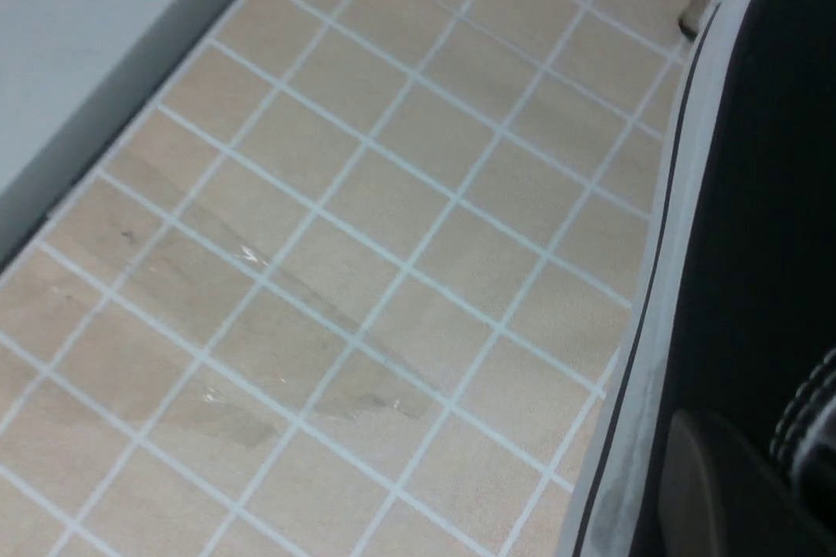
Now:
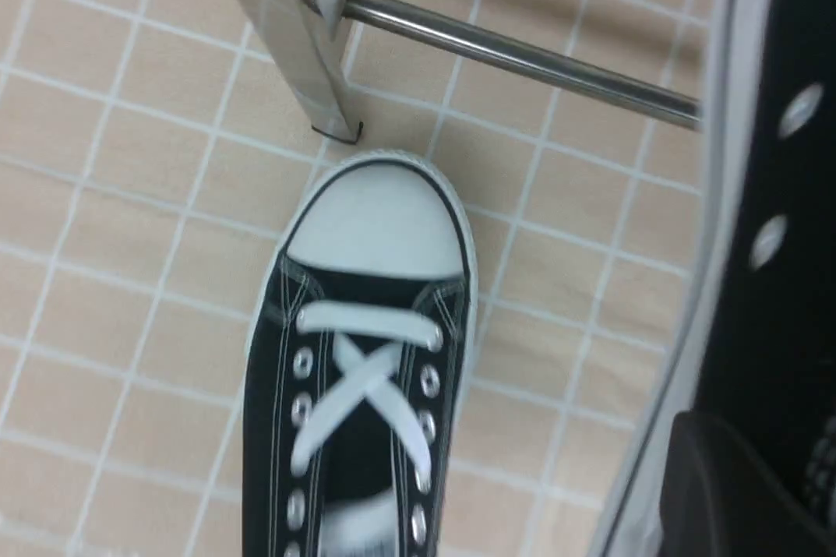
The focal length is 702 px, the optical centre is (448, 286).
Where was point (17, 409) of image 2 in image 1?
[340, 201]
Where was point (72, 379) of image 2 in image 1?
[398, 189]
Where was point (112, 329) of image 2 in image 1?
[448, 156]
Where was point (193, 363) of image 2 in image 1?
[514, 208]
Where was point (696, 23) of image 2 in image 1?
out of view
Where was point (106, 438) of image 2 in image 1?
[413, 251]
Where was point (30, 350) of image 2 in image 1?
[368, 153]
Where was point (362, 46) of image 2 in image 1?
out of view
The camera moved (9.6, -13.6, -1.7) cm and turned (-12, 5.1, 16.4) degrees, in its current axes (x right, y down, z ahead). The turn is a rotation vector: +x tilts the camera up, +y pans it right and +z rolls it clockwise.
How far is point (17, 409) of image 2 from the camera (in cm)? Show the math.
In image 1: (340, 201)
Lens distortion: small
Corrected for the turn = (340, 201) rotated by (12, -5.1, -16.4) degrees = (226, 91)
Parallax in y = 91 - 409 = -318 px
Pixels from centre = 91 - 286 = -195 px
Depth = (focal length * move down - pixels from centre * move ahead) / parallax = (702 * (-13.6) - (-195) * (-1.7)) / (-318) = (-9547.2 - 331.5) / (-318) = -9878.7 / (-318) = 31.1 cm
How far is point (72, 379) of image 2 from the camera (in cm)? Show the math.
In image 1: (398, 189)
Lens distortion: small
Corrected for the turn = (398, 189) rotated by (12, -5.1, -16.4) degrees = (282, 61)
Parallax in y = 61 - 379 = -318 px
Pixels from centre = 61 - 286 = -225 px
Depth = (focal length * move down - pixels from centre * move ahead) / parallax = (702 * (-13.6) - (-225) * (-1.7)) / (-318) = (-9547.2 - 382.5) / (-318) = -9929.7 / (-318) = 31.2 cm
